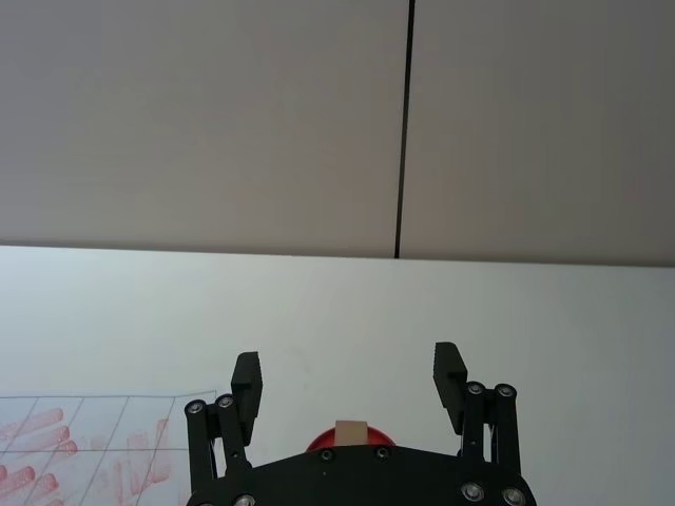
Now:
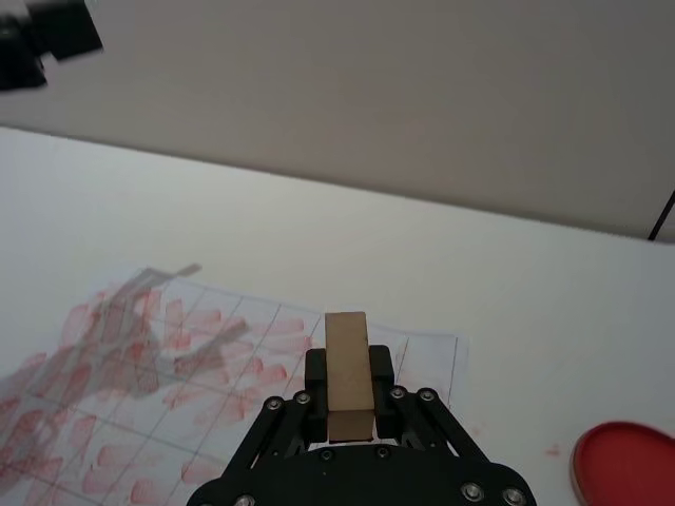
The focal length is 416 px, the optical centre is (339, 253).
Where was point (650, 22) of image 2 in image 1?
[340, 99]
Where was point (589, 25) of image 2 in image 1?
[299, 103]
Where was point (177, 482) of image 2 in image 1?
out of view
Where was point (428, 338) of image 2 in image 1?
[193, 399]
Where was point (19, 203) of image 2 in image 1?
out of view
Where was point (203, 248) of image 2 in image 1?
out of view
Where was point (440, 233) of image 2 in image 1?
[215, 293]
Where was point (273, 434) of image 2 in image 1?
on the gripper
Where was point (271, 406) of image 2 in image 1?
on the gripper
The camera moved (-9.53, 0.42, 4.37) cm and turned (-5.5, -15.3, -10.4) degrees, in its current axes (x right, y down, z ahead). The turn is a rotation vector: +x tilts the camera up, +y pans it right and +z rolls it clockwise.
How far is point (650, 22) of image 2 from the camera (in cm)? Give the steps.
Match in image 1: (340, 99)
Lens distortion: small
Corrected for the turn = (340, 99) rotated by (5.5, 15.3, 10.4) degrees = (491, 57)
Parallax in x = 491 - 650 = -159 px
Pixels from centre = 491 - 339 = 152 px
Depth = (focal length * move right - pixels from centre * move ahead) / parallax = (416 * (-9.53) - 152 * 4.37) / (-159) = (-3964.48 - 664.24) / (-159) = -4628.72 / (-159) = 29.1 cm
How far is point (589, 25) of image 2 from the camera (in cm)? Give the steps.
Match in image 1: (299, 103)
Lens distortion: small
Corrected for the turn = (299, 103) rotated by (5.5, 15.3, 10.4) degrees = (445, 58)
Parallax in x = 445 - 589 = -144 px
Pixels from centre = 445 - 339 = 106 px
Depth = (focal length * move right - pixels from centre * move ahead) / parallax = (416 * (-9.53) - 106 * 4.37) / (-144) = (-3964.48 - 463.22) / (-144) = -4427.7 / (-144) = 30.7 cm
